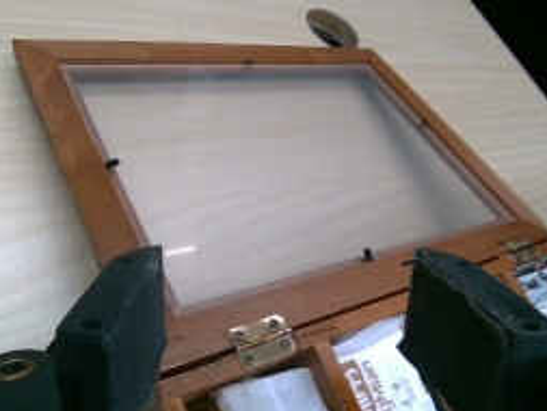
**Question:** Against the box at pixel 260,156, is the brass hinge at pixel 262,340 nearer to or farther from the camera? Pick closer or farther.
[1] farther
[2] closer
**Answer:** [2]

**Question:** Estimate the width of the brass hinge: is it above 30 millimetres?
[1] Yes
[2] No
**Answer:** [2]

